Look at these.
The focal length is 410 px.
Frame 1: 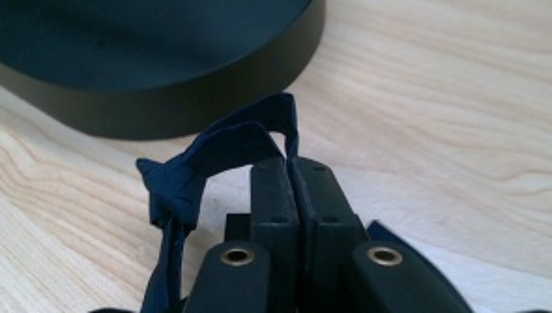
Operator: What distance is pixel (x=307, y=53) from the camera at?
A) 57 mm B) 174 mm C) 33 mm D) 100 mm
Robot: B) 174 mm
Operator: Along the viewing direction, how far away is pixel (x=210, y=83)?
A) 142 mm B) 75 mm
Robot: A) 142 mm
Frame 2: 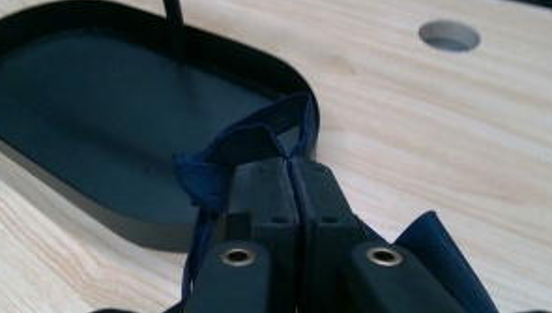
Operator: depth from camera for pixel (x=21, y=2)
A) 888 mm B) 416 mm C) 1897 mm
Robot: B) 416 mm
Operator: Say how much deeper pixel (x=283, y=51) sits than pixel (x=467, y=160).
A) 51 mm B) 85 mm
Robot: B) 85 mm
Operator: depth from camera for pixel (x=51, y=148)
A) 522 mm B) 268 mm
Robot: B) 268 mm
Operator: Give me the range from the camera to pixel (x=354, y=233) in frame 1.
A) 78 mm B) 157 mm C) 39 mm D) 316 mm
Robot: A) 78 mm
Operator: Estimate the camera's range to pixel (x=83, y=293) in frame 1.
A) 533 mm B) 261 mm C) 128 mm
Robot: C) 128 mm
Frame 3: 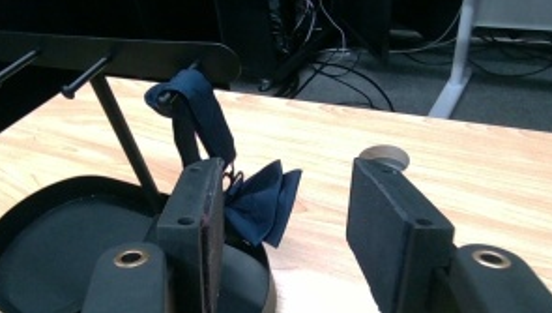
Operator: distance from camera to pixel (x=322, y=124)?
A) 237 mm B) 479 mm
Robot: B) 479 mm
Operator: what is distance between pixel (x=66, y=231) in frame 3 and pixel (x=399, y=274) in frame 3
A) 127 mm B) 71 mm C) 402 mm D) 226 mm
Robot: C) 402 mm
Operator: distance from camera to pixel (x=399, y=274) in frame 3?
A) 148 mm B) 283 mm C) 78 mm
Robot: C) 78 mm
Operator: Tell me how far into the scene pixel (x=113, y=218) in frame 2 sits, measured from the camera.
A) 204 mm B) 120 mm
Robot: A) 204 mm
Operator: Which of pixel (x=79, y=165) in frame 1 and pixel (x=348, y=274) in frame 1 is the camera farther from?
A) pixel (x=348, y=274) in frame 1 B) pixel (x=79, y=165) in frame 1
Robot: B) pixel (x=79, y=165) in frame 1
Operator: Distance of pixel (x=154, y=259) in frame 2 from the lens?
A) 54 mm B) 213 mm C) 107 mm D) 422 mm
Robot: B) 213 mm
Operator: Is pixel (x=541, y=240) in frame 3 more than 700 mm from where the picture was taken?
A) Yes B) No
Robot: B) No
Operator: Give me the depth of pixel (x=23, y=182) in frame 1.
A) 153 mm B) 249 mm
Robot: A) 153 mm
